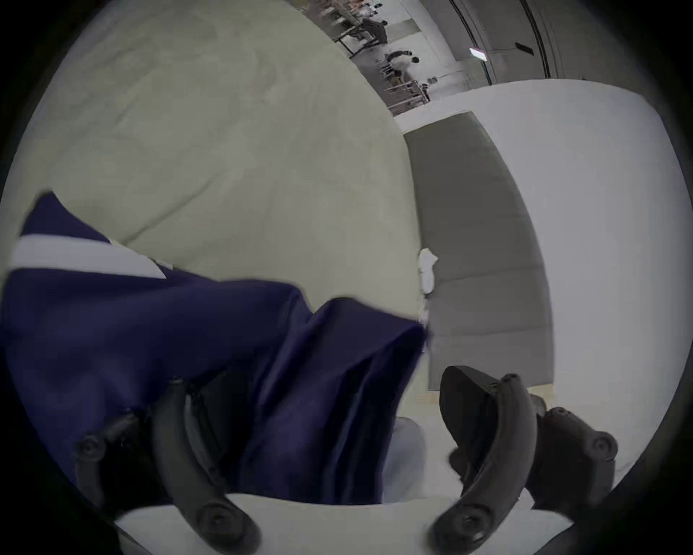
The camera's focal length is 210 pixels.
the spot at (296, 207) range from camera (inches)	8.4
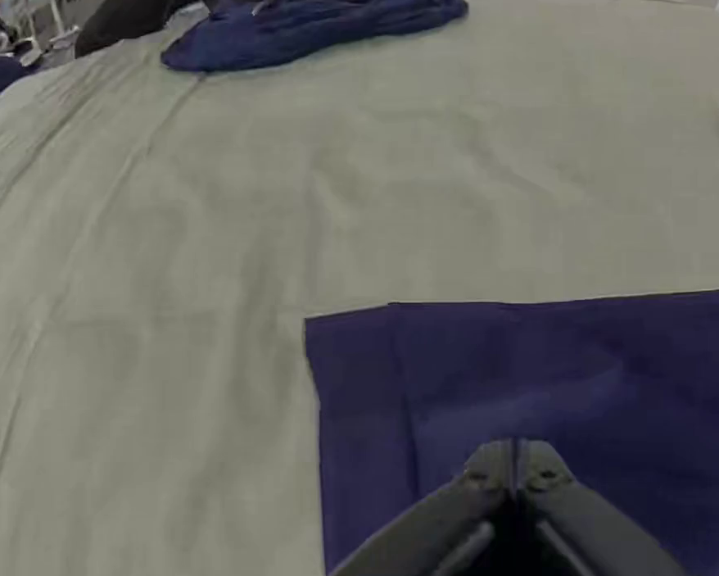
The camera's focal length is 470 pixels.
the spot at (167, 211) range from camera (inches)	16.1
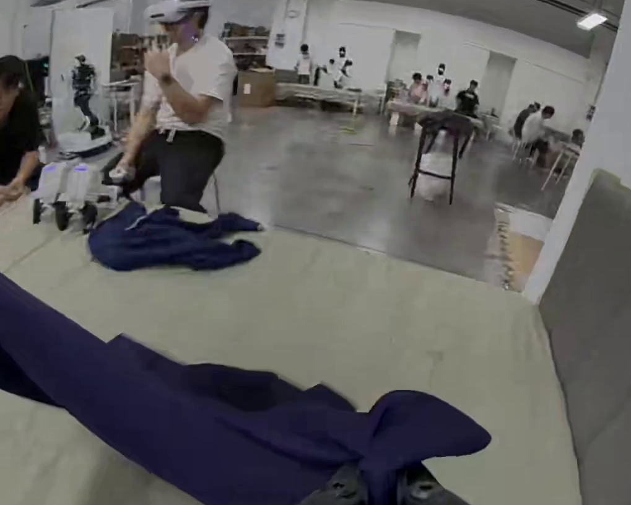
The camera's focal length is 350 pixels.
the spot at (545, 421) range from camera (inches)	18.1
